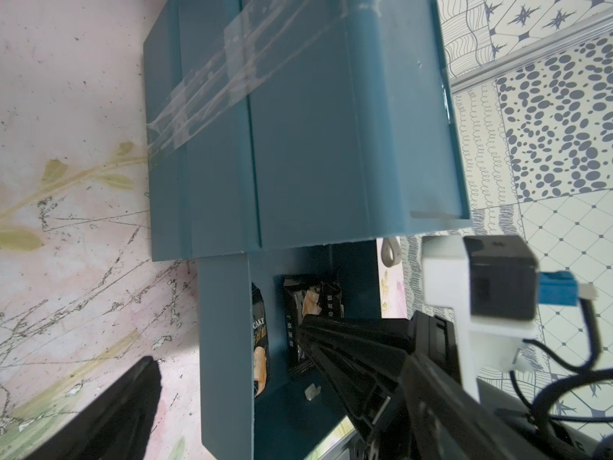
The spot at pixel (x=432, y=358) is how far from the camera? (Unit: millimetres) 174 mm
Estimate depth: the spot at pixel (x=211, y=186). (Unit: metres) 0.162 m
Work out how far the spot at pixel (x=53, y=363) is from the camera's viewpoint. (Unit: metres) 0.171 m
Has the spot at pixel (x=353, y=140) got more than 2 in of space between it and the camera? yes
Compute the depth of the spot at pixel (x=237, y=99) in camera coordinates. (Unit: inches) 5.7 in
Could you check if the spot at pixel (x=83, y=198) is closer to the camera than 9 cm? no
